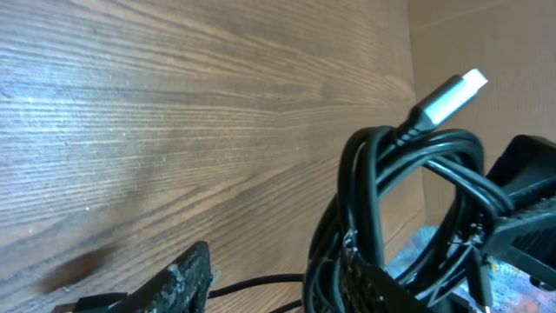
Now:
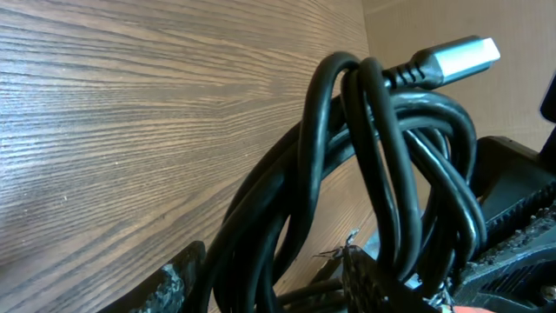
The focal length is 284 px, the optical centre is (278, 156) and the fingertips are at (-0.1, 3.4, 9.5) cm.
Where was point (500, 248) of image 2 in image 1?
[528, 209]
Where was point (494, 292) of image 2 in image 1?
[524, 251]
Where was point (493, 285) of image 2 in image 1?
[523, 243]
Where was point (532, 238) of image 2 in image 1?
[554, 204]
